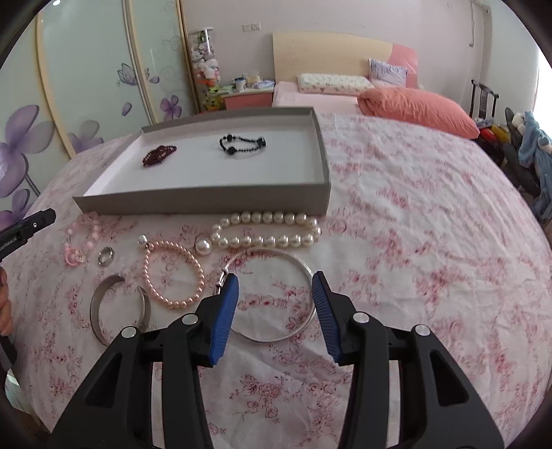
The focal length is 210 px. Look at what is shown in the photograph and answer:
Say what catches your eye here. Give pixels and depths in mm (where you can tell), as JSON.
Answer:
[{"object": "pink pearl bracelet", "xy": [173, 273]}, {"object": "small ring", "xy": [106, 256]}, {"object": "white pearl necklace", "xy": [265, 229]}, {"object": "black bead bracelet", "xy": [242, 145]}, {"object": "open cuff", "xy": [117, 306], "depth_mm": 132}, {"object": "dark red bracelet", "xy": [159, 154]}]

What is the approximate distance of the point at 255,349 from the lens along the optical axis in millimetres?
114

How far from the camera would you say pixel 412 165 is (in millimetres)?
235

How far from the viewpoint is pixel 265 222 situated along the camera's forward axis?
7.20 inches

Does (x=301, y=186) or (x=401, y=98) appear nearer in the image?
(x=301, y=186)

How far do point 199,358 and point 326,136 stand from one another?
308mm

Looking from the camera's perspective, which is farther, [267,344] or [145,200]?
[145,200]

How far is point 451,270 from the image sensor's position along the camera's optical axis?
132 millimetres

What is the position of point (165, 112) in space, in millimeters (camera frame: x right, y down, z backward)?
(-930, -940, -1443)

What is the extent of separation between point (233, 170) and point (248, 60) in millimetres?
2129

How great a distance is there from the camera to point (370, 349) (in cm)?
5.7

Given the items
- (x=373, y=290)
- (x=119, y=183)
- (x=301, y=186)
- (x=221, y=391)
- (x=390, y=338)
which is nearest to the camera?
(x=390, y=338)

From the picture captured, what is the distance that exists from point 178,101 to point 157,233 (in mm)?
2014

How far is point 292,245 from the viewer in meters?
0.165

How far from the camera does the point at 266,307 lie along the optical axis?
133 millimetres

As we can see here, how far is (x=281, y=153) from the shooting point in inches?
10.10

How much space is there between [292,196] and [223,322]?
0.112 m

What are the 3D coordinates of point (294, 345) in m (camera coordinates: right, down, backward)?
(0.011, 0.073, -0.114)
